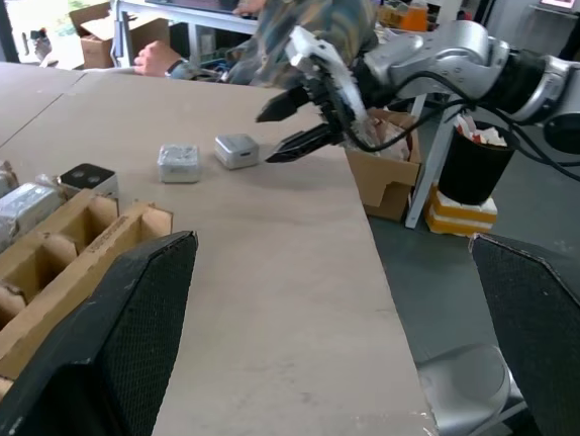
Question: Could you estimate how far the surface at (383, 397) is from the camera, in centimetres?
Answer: approximately 24.2 cm

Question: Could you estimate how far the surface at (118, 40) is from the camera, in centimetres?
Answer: approximately 142.8 cm

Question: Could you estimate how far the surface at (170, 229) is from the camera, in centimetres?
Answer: approximately 29.3 cm

